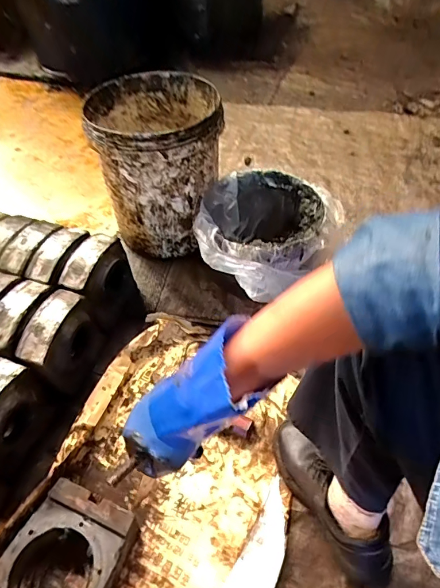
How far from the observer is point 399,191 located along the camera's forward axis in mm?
1078

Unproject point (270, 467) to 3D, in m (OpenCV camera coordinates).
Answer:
(0.092, 0.315, 0.723)

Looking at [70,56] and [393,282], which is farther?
[70,56]

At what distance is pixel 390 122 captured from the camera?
1.183 m

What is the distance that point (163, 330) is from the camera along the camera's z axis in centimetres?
86.8

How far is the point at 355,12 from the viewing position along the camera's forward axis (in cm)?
145.3

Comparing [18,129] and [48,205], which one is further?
[18,129]

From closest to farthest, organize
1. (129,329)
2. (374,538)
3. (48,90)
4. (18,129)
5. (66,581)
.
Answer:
(374,538), (66,581), (129,329), (18,129), (48,90)

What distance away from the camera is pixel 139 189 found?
851 mm

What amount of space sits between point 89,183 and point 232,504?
964 millimetres

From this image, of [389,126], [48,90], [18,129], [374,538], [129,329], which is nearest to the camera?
[374,538]

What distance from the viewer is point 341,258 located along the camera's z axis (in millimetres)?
315

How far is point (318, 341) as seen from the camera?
0.325 metres

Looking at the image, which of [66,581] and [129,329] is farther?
[129,329]

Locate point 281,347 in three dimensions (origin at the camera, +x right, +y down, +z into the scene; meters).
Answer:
(0.052, 0.045, 0.338)

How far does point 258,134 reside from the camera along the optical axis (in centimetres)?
129.6

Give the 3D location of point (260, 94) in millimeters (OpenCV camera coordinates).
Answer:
(143, -701, 1402)

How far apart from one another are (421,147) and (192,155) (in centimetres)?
72.1

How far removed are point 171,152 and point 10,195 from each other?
0.684 metres

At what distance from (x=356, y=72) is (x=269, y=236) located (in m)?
0.747

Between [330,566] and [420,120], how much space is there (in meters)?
1.172

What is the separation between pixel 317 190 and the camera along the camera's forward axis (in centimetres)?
90.9

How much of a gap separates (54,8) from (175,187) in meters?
0.995
